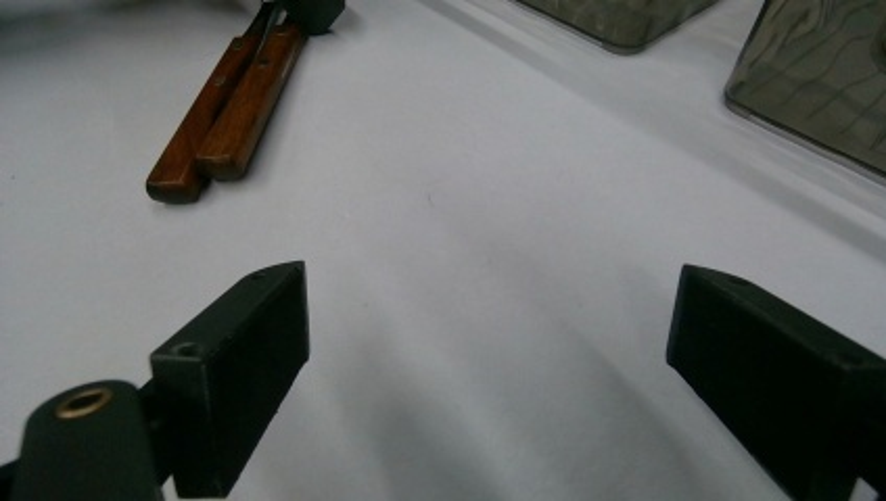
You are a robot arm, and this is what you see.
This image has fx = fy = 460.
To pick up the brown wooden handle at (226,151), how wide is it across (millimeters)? Approx. 17 millimeters.
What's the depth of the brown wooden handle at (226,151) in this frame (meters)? Approx. 0.159 meters.
